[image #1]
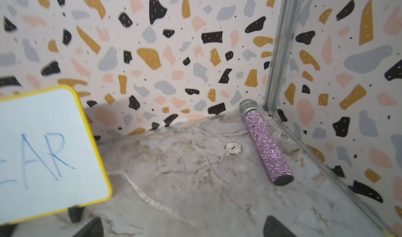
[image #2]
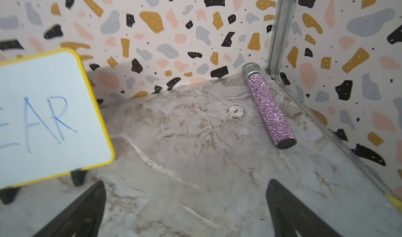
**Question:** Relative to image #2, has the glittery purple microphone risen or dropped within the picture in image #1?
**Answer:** dropped

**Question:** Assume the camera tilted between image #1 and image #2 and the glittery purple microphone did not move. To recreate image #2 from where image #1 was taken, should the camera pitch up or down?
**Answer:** down

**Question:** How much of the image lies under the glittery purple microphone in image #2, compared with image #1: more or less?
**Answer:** more

